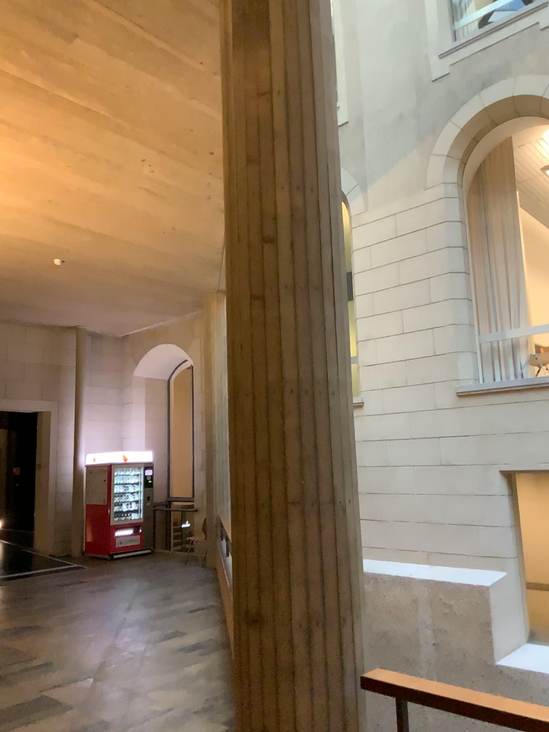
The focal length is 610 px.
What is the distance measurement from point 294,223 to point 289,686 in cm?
178

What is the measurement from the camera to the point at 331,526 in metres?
2.32

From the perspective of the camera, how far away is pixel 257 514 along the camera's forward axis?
2.38 meters

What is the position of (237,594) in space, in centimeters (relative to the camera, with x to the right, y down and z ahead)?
(-14, 93, 239)

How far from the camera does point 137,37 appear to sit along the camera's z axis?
14.5 ft

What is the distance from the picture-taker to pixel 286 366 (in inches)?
94.5

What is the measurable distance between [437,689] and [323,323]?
1366 millimetres

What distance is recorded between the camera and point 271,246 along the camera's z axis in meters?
2.51

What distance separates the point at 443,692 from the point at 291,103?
2336mm

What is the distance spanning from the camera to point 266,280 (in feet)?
8.20

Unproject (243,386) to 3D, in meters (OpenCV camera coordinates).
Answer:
(-0.12, 0.11, 2.45)

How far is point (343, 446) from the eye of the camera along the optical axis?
243 centimetres

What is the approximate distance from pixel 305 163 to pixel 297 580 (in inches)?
66.8

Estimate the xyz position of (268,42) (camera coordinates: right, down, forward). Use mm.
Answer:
(-20, -1380, 2662)

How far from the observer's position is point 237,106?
8.79ft

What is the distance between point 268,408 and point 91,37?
3.39 m

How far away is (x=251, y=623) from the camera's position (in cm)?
233
